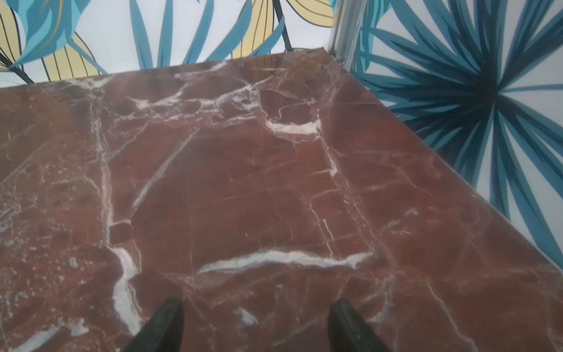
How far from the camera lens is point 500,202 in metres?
0.296

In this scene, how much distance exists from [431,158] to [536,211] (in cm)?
10.4

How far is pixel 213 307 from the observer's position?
160mm

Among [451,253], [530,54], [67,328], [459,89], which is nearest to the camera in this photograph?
[67,328]

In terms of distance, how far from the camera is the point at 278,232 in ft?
0.658

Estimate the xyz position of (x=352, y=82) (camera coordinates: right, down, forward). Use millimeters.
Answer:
(99, -126, 364)

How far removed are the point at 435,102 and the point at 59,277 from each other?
1.407 ft

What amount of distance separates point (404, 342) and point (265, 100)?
10.52 inches

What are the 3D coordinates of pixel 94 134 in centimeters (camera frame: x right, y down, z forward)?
(-21.6, -4.5, 25.7)

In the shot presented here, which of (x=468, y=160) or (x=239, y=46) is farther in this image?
(x=239, y=46)

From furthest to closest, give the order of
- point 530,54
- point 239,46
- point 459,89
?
point 239,46
point 459,89
point 530,54

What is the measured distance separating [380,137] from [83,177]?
313mm

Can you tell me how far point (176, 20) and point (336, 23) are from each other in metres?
0.277

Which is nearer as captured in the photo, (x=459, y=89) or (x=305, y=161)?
(x=305, y=161)

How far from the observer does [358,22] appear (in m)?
0.438

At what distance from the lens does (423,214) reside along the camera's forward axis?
22.5cm

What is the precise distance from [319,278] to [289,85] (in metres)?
0.254

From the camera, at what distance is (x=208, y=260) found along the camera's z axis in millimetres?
180

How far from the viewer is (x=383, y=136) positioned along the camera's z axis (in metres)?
0.290

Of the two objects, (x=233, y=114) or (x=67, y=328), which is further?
(x=233, y=114)

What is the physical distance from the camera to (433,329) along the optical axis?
16.8 centimetres

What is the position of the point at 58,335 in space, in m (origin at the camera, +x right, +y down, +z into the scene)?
(-0.140, 0.093, 0.139)

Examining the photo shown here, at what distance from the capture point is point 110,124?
0.888ft
